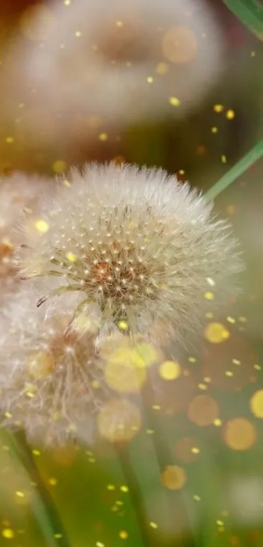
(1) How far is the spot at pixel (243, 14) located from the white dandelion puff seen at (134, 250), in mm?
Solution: Close to 57 mm.
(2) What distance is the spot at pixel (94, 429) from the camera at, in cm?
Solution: Looks like 17.5 cm.
